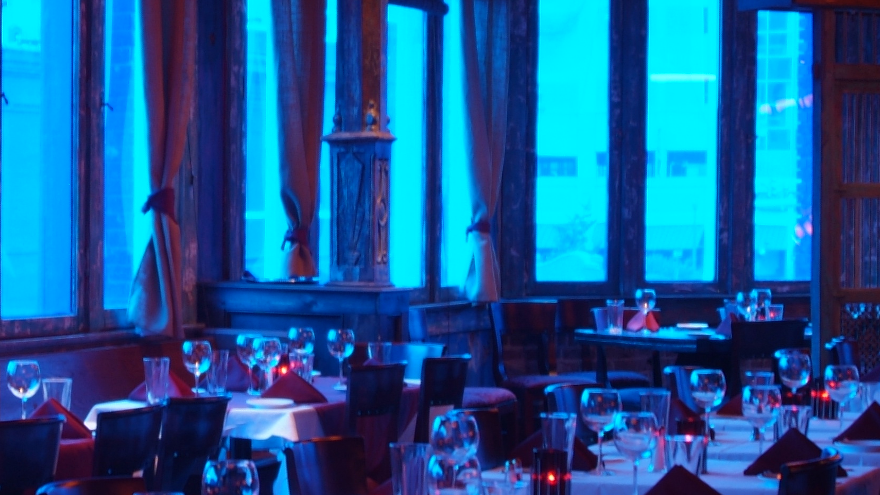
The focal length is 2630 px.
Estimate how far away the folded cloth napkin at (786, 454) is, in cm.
643.3
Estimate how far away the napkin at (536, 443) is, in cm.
648.3
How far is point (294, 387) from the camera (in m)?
9.240
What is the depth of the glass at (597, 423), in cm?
701.7
